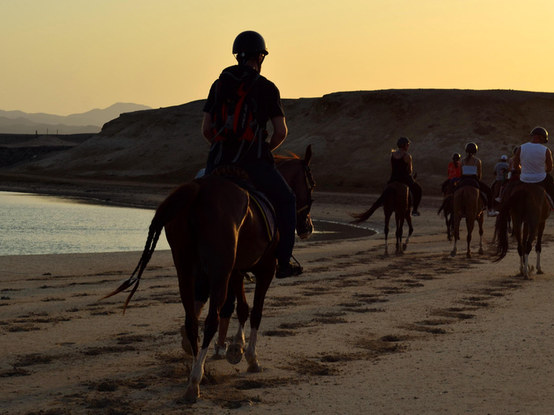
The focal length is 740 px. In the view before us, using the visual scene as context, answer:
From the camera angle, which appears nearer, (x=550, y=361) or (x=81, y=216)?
(x=550, y=361)

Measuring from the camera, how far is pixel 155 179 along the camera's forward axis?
6842cm

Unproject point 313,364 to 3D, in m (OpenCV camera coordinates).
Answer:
(0.34, 1.45, 6.83)

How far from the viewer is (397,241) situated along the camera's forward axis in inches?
695

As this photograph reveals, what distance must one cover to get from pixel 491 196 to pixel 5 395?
1412cm

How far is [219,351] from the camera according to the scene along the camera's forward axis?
719cm

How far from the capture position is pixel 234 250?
5.70 m

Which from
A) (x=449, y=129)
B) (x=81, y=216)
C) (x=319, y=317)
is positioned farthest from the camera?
(x=449, y=129)

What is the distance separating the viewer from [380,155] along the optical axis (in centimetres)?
6769

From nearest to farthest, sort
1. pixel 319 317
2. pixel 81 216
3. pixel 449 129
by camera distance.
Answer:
1. pixel 319 317
2. pixel 81 216
3. pixel 449 129

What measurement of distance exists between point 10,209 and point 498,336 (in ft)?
103

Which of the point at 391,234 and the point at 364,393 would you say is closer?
the point at 364,393

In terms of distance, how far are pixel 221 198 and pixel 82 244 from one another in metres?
16.7

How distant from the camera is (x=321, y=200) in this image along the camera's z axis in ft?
139

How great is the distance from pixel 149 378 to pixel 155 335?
1793mm

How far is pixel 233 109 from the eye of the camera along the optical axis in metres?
6.31

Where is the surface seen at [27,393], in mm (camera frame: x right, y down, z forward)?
(-1941, 1447, 5721)

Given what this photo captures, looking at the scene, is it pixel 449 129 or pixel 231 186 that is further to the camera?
pixel 449 129

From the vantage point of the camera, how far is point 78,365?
21.7ft

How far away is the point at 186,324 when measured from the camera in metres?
5.77

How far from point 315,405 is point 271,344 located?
2133mm

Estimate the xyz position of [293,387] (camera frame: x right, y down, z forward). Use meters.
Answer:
(0.13, 1.49, 6.10)

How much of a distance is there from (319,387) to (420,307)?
4.28 metres
